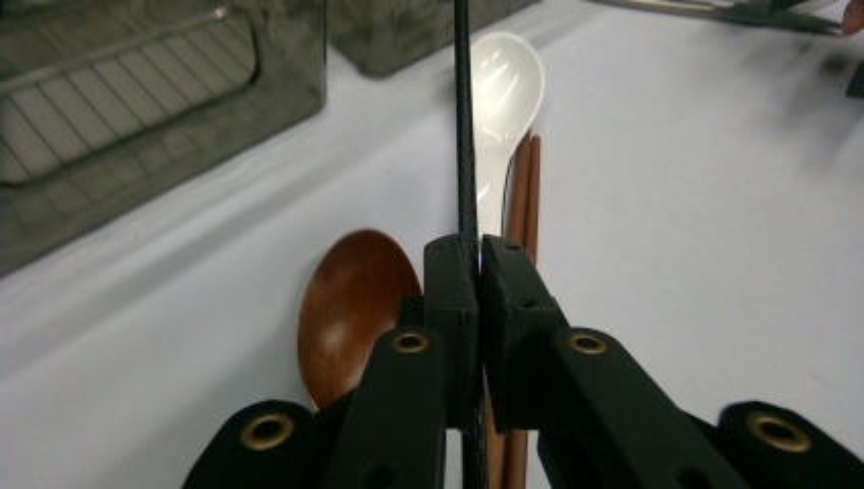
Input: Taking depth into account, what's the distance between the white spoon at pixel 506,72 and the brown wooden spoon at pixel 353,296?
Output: About 5 inches.
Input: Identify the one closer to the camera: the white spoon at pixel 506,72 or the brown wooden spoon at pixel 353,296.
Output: The brown wooden spoon.
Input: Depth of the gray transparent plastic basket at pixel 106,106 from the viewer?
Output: About 5 inches.
